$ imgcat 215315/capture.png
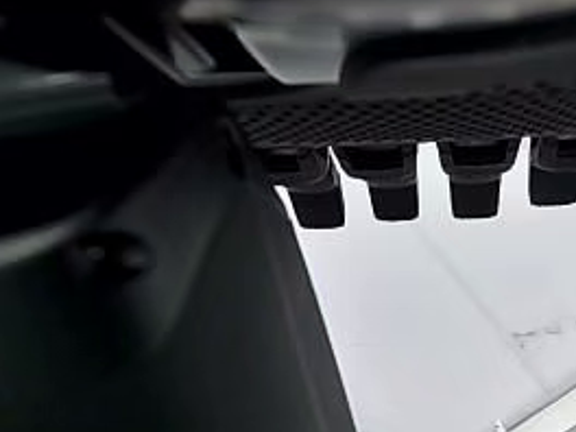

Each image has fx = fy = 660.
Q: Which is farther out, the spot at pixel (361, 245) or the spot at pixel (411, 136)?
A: the spot at pixel (361, 245)
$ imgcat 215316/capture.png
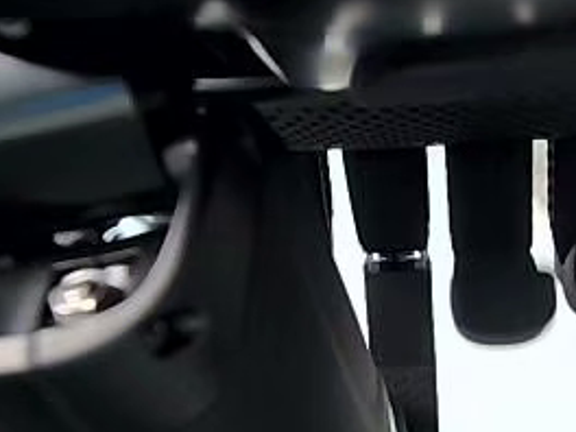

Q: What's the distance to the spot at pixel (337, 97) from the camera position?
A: 7.0cm
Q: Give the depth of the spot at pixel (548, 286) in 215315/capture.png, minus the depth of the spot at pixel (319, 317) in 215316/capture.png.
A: 42.1cm
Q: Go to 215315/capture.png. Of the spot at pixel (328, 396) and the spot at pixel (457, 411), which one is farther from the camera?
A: the spot at pixel (457, 411)
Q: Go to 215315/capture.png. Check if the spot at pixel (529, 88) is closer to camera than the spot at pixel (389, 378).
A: yep
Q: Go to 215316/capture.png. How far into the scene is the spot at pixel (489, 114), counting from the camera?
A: 7.4cm
